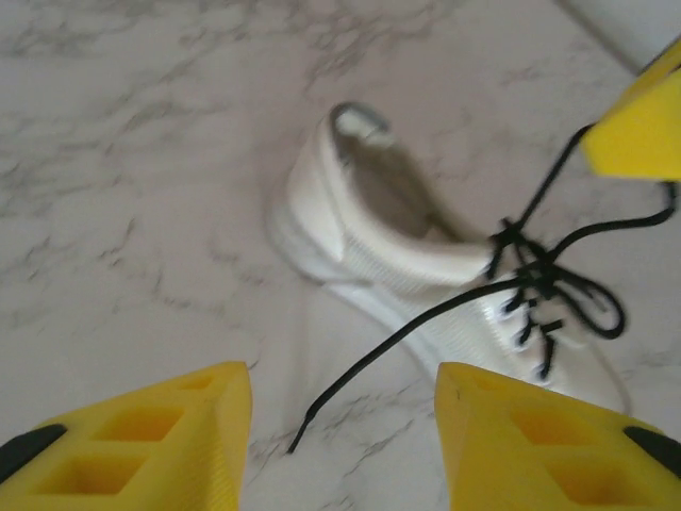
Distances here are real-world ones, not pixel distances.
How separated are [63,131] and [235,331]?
15.1 cm

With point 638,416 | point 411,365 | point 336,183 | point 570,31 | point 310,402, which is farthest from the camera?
point 570,31

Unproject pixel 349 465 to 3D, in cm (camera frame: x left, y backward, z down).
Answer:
(-0.5, -20.3, 10.4)

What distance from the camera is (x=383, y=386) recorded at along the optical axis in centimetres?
22.6

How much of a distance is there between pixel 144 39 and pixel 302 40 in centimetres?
11.6

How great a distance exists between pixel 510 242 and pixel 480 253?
21mm

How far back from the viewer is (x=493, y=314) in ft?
0.613

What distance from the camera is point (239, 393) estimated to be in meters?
0.086

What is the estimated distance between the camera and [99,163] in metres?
0.231

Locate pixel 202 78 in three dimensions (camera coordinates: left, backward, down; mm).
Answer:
(92, -280, -119)

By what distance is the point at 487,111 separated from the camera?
36.1cm

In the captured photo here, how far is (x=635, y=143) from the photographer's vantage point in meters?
0.129

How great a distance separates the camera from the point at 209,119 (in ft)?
0.874

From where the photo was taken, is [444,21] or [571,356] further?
[444,21]

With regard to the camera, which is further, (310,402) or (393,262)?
(310,402)

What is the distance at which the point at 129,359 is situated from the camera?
194 mm

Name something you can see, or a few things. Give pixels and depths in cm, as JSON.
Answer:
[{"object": "sneaker", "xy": [372, 240], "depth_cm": 19.0}]

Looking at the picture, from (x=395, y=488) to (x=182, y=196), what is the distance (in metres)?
0.193
